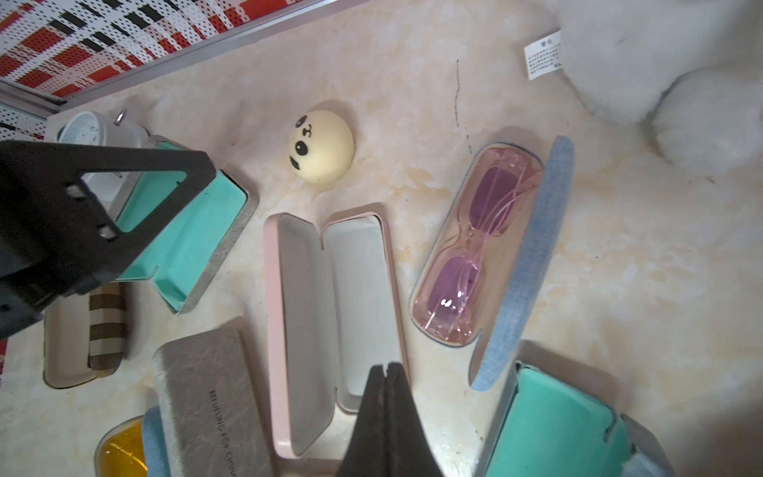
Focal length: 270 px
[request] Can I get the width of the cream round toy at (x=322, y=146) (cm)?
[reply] About 6.5 centimetres.
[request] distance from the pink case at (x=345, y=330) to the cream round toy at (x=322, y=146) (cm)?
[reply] About 17.0 centimetres.
